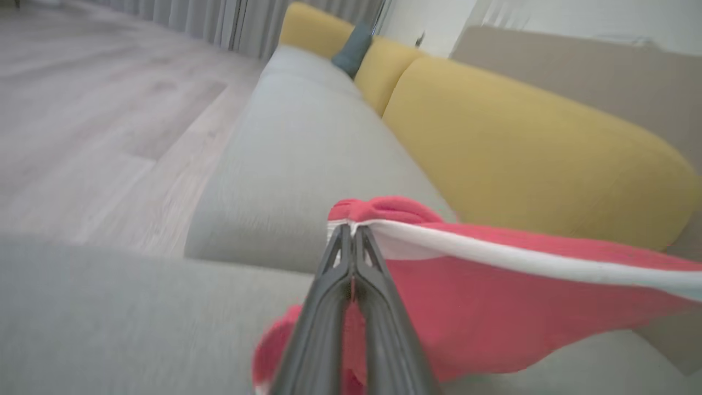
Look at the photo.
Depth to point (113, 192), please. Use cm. 75.2 centimeters
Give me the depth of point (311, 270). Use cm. 42.7 centimeters
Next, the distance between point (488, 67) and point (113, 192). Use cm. 151.7 centimeters
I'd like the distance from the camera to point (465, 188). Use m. 0.717 meters
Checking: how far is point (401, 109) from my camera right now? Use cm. 120.1 centimeters
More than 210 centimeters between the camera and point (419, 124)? no
